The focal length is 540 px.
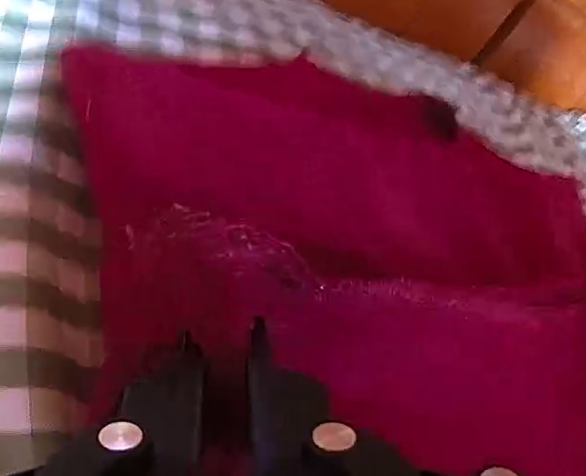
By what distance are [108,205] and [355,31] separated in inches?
14.70

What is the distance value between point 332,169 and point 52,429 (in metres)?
0.20

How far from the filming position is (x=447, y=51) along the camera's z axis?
0.68 m

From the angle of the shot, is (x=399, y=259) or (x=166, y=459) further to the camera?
(x=399, y=259)

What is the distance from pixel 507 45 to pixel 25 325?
0.74m

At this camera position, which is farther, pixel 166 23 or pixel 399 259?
pixel 166 23

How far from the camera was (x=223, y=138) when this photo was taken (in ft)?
0.85

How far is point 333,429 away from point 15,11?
29.3 centimetres

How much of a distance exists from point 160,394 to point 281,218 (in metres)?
0.17

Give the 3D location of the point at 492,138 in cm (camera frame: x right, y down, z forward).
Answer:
(20.5, -9.7, 51.2)

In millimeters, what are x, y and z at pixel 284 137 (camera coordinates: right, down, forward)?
(-4, -54, 283)

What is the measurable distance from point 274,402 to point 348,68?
1.258ft

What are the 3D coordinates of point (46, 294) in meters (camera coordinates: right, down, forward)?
(-0.089, 0.022, 0.179)

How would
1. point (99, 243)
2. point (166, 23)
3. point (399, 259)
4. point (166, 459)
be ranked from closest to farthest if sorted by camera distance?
1. point (166, 459)
2. point (99, 243)
3. point (399, 259)
4. point (166, 23)

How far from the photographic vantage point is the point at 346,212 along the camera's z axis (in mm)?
277

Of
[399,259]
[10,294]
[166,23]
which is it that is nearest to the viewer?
[10,294]

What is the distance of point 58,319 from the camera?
178 millimetres

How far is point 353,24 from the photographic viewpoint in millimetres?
526

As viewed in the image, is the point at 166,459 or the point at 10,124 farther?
the point at 10,124

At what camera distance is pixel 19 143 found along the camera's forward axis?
0.21 meters

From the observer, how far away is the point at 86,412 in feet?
0.53

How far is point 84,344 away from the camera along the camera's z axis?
18.0 cm

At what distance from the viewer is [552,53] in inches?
28.75
